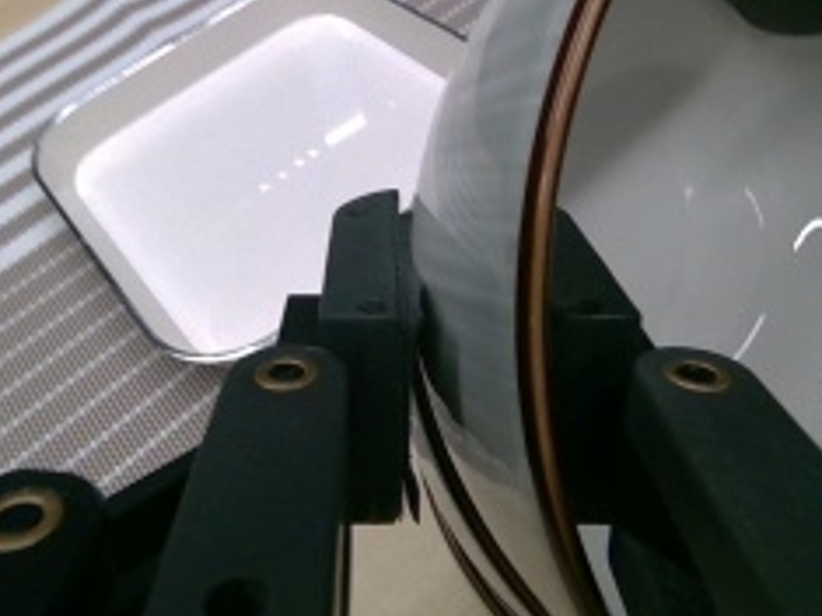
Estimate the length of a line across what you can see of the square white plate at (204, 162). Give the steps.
Real span: about 15.0 cm
Edge pixels: (106, 268), (438, 28)
Span in the image = sqrt((438 - 106)^2 + (268 - 28)^2) = 410 px
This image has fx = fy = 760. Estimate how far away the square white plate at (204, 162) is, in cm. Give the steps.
Depth = focal length * real span / span in the image = 760 * 15.0 / 410 = 27.8 cm
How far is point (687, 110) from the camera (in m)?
0.122
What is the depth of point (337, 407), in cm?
6.4
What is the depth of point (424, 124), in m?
0.282
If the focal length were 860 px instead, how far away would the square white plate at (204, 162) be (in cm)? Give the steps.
Depth = focal length * real span / span in the image = 860 * 15.0 / 410 = 31.5 cm
